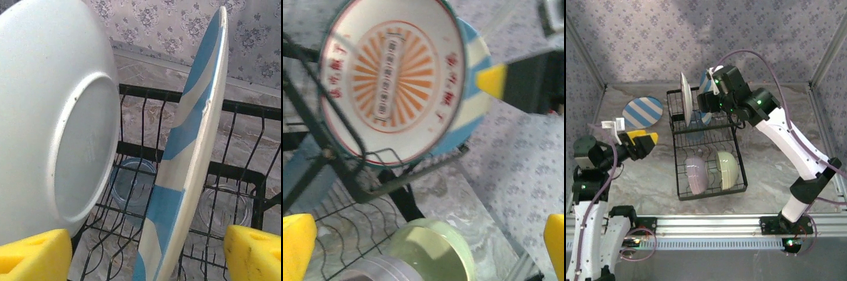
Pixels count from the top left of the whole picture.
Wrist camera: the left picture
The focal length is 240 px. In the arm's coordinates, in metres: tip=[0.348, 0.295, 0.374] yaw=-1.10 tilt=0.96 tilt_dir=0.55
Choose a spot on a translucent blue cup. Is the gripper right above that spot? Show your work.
Translucent blue cup: at (131, 184)
Where the gripper would land: (173, 270)
Offset right in the image ≈ -0.040 m
Offset up in the image ≈ 0.091 m
Image right, in the arm's axes = (cos(yaw), sin(yaw)) = (cos(-1.10), sin(-1.10)) = (0.454, -0.891)
Image up, in the arm's axes = (-sin(yaw), cos(yaw)) = (0.891, 0.454)
Move = offset right * image right + offset up * image up = -0.040 * (0.454, -0.891) + 0.091 * (0.891, 0.454) = (0.063, 0.077) m
New position = tip + move = (0.348, 0.295) + (0.063, 0.077) = (0.411, 0.372) m
Distance to move = sqrt(0.063^2 + 0.077^2) = 0.099 m
Lined up (within 0.02 m)? 0.099 >= 0.02, so no
